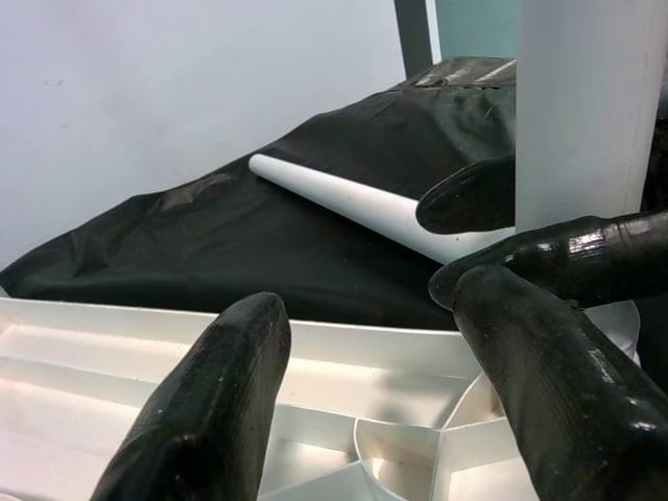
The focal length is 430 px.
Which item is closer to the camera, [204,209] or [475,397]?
[475,397]

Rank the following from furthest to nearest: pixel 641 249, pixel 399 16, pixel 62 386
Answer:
pixel 399 16 → pixel 62 386 → pixel 641 249

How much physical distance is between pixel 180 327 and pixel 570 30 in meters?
0.245

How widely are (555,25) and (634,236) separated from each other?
5.9cm

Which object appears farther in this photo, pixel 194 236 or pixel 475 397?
pixel 194 236

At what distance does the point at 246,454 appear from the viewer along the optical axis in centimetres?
6.9

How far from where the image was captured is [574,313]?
71 mm

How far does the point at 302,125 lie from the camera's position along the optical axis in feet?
1.844

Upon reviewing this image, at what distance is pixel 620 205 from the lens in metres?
0.121

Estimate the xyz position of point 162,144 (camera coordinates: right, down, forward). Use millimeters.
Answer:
(-247, -150, 592)

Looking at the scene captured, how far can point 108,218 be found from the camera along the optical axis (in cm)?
47.9

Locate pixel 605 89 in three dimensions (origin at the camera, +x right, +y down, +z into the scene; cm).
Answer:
(6.8, -4.1, 10.6)

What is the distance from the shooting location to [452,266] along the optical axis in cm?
13.4

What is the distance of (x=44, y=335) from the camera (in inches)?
11.88

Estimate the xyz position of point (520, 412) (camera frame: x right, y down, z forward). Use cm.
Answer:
(3.3, 2.9, 7.6)

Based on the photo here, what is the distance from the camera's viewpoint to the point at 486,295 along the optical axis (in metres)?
0.087

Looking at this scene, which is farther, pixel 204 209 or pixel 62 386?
pixel 204 209

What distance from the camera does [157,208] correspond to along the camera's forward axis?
0.484 meters

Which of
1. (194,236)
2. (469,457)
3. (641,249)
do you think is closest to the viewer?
(641,249)

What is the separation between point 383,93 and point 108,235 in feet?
1.308

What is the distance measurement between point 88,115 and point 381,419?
0.531 m

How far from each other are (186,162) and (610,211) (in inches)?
23.49

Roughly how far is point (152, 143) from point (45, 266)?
237 mm
